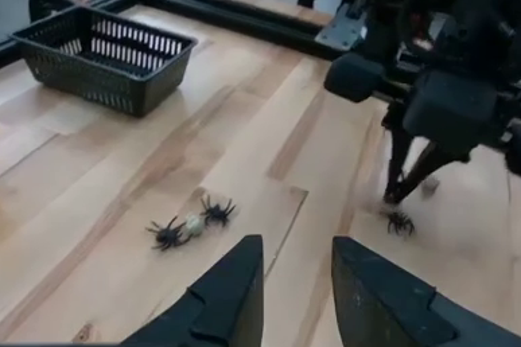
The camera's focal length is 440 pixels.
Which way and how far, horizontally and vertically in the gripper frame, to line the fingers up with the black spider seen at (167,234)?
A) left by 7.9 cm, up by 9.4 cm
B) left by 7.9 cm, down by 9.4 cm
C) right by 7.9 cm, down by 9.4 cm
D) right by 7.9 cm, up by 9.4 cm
B)
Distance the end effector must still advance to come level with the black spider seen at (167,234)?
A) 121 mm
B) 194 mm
B)
